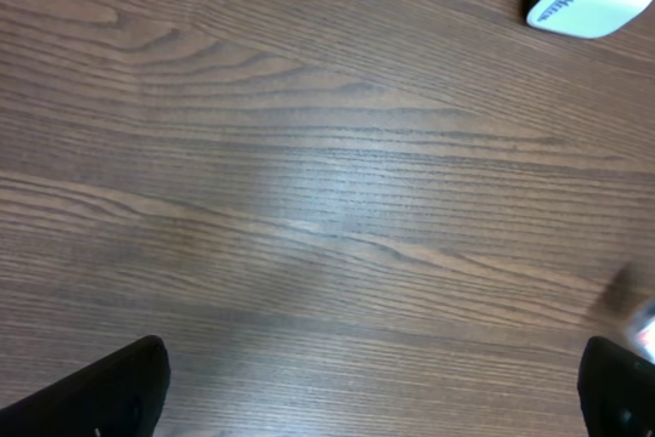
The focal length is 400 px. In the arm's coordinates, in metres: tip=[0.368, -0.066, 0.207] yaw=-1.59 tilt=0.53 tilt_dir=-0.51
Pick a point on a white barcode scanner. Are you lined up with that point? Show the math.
White barcode scanner: at (585, 18)
Spot straight below the gripper: (291, 264)
Gap right in the image ≈ 0.237 m
Gap up in the image ≈ 0.206 m
Image right, in the arm's axes = (cos(yaw), sin(yaw)) = (cos(-1.59), sin(-1.59)) = (-0.019, -1.000)
Image up, in the arm's axes = (-sin(yaw), cos(yaw)) = (1.000, -0.019)
Move = gap right · image right + gap up · image up = 0.237 · (-0.019, -1.000) + 0.206 · (1.000, -0.019) = (0.201, -0.241) m
Goal = tip + move = (0.368, -0.066) + (0.201, -0.241) = (0.569, -0.307) m
Length of the move = √(0.201² + (-0.241)²) = 0.314 m
Lined up (within 0.02 m)? 0.314 ≥ 0.02, so no
